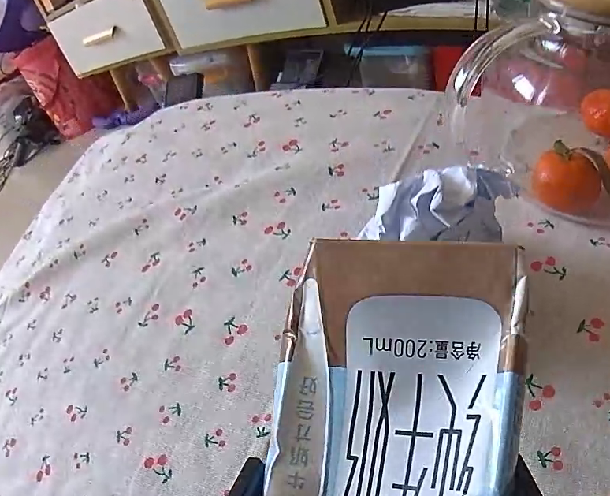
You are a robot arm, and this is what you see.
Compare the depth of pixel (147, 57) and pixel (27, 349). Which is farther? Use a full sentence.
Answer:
Between pixel (27, 349) and pixel (147, 57), the one that lies farther from the camera is pixel (147, 57).
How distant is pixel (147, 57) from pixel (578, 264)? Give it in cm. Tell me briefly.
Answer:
Between pixel (578, 264) and pixel (147, 57), the distance is 111.3 cm.
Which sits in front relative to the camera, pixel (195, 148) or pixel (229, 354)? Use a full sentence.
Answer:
In the comparison between pixel (195, 148) and pixel (229, 354), the closer to the camera is pixel (229, 354).
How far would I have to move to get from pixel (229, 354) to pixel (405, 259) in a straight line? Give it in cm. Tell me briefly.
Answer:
Pixel (229, 354) and pixel (405, 259) sit about 16.6 cm from each other.
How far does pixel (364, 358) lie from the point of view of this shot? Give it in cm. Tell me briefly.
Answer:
The scene depth at pixel (364, 358) is 10.2 cm.
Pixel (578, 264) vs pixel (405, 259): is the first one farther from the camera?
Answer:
Yes
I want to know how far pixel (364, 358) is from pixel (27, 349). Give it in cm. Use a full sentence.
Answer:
The segment joining pixel (364, 358) and pixel (27, 349) has a length of 31.4 cm.
